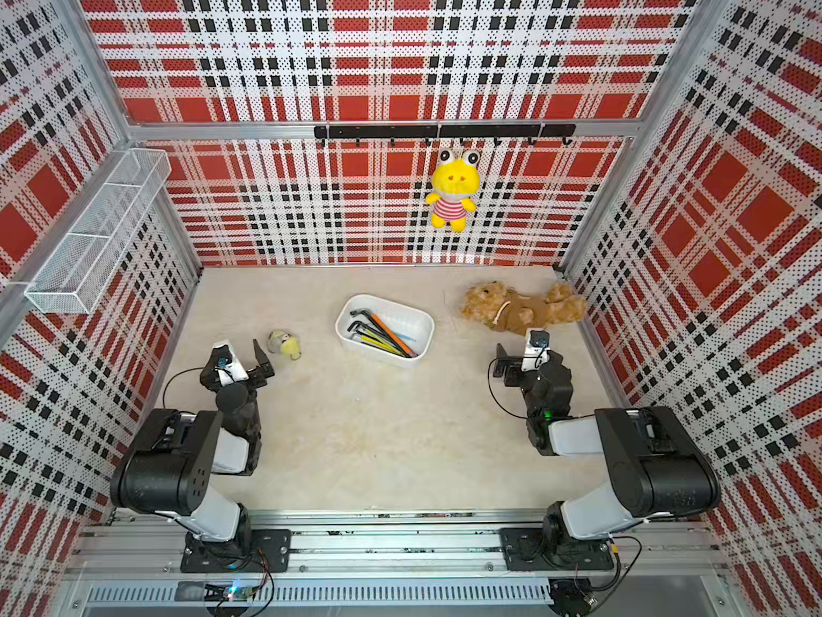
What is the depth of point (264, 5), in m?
0.746
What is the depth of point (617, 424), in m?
0.502
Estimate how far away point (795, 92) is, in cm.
61.4
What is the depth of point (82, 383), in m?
0.786
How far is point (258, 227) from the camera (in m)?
1.186
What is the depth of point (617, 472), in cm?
48.9
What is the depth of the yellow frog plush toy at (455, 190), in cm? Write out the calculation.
Edge pixels: (433, 187), (477, 192)
Actual span ≈ 11.2 cm
Apparent span = √((477 - 433)² + (192 - 187)²) = 44 px
Focal length ≈ 390 px
Depth = focal length · actual span / apparent span = 390 · 11.2 / 44 = 99.3 cm
